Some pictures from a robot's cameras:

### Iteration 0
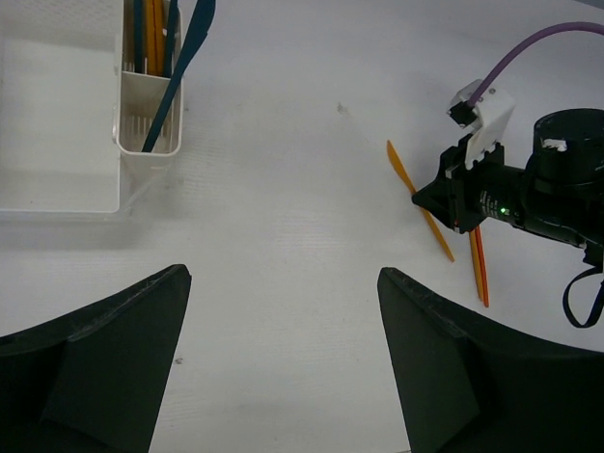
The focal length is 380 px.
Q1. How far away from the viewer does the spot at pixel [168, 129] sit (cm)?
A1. 35.0

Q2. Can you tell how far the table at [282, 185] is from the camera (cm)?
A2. 44.8


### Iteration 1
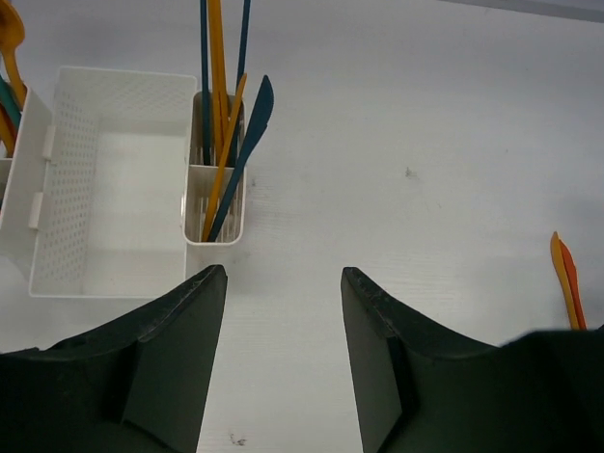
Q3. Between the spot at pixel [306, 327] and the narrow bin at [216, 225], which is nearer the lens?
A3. narrow bin at [216, 225]

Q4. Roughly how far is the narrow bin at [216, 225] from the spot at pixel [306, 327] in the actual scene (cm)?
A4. 16.5

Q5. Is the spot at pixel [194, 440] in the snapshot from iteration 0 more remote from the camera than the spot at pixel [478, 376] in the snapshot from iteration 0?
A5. Yes


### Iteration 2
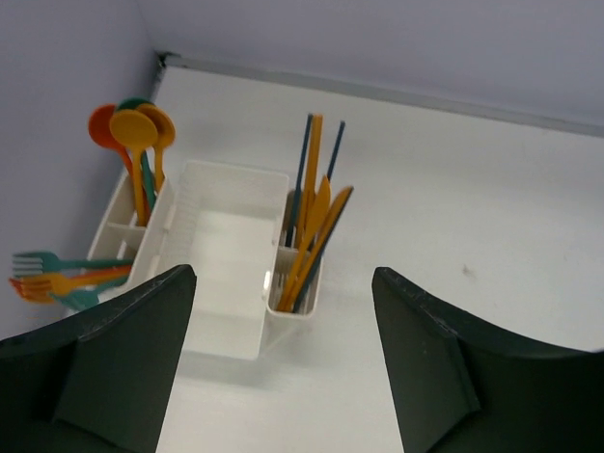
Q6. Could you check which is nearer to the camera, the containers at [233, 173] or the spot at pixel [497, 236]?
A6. containers at [233, 173]

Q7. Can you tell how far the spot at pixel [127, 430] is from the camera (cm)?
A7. 9.3

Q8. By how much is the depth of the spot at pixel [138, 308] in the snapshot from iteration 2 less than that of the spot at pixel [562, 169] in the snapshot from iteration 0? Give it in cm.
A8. 20.2

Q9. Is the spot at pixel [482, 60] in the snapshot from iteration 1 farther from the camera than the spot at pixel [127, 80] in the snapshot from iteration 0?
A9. Yes

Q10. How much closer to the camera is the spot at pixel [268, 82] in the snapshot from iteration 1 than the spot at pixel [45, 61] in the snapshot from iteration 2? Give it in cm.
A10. 14.2

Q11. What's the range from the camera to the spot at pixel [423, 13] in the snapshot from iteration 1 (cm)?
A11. 51.5

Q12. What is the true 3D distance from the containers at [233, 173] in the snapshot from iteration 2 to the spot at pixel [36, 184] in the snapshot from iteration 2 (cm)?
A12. 21.7

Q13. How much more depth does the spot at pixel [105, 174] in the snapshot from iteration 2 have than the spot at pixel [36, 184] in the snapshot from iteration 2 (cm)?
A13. 12.7

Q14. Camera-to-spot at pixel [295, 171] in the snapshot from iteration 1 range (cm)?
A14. 44.3

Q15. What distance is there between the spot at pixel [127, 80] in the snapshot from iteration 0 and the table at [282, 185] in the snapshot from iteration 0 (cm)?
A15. 20.7

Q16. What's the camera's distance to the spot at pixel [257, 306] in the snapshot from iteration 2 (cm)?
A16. 46.2

